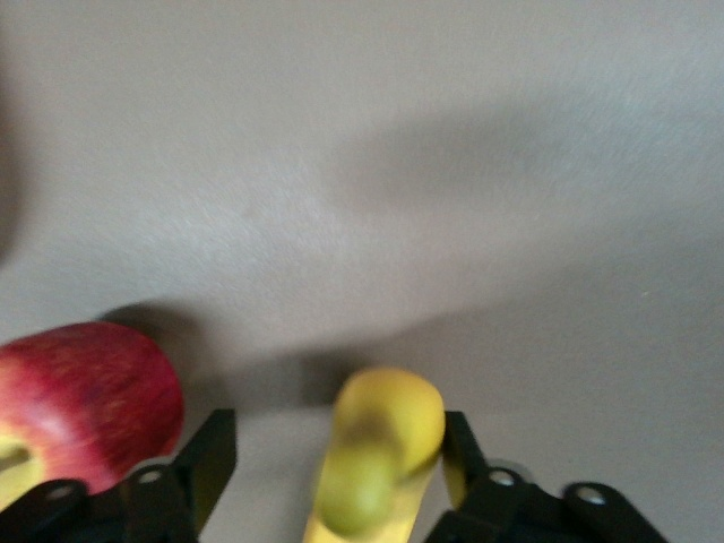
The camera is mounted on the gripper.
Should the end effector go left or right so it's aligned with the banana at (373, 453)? Pretty sure it's right.
